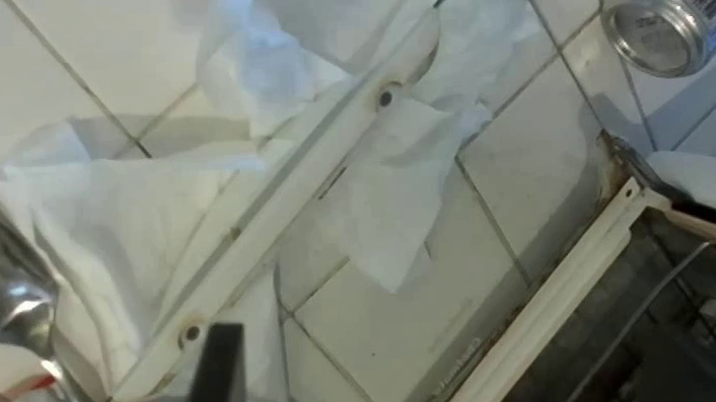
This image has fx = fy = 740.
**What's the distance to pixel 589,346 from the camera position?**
approximately 423 mm

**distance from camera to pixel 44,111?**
approximately 272 mm

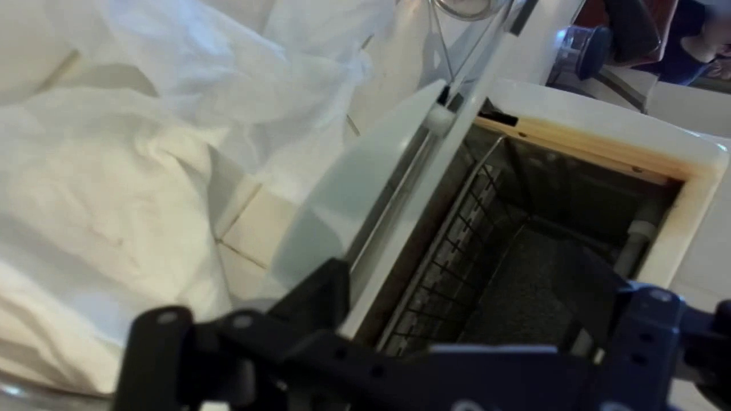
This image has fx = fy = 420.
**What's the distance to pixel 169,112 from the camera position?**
approximately 177 mm

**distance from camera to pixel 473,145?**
approximately 345 mm

